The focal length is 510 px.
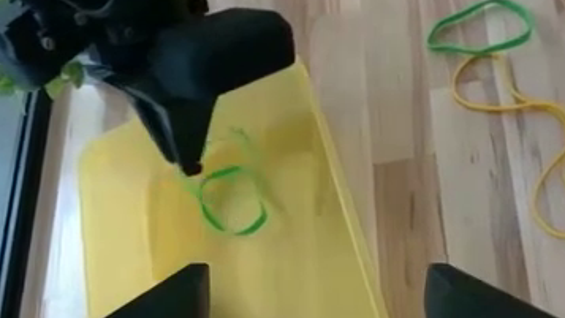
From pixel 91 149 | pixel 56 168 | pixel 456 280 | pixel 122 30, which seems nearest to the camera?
pixel 456 280

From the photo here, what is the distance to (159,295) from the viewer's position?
86 mm

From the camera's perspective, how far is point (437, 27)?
0.384 m

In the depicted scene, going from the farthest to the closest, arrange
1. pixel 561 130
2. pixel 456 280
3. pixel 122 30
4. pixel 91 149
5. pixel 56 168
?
1. pixel 56 168
2. pixel 91 149
3. pixel 561 130
4. pixel 122 30
5. pixel 456 280

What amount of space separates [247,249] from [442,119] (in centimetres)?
16.7

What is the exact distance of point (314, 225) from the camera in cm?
36.4

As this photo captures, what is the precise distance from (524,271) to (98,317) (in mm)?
280

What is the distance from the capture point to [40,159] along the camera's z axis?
49.5cm

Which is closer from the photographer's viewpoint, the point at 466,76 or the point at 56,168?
the point at 466,76

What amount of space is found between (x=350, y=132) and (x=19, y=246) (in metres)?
0.313

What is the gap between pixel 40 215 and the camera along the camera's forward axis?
1.554 feet

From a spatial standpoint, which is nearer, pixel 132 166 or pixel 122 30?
pixel 122 30

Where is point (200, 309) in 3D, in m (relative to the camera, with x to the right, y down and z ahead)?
(-0.015, 0.028, 0.092)

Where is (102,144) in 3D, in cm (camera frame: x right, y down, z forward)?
(-13.6, -1.0, 38.9)

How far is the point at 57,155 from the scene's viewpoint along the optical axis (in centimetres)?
49.5

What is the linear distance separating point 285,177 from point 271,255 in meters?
0.060

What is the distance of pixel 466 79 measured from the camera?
1.183ft

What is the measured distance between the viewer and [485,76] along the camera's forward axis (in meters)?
0.356

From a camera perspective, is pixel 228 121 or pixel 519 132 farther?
pixel 228 121

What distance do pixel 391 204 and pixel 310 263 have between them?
6.9 cm

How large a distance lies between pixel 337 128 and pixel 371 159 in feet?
0.120

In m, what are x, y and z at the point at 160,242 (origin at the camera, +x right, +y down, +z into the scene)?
(-0.098, 0.068, 0.410)

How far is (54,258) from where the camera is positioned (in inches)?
17.68
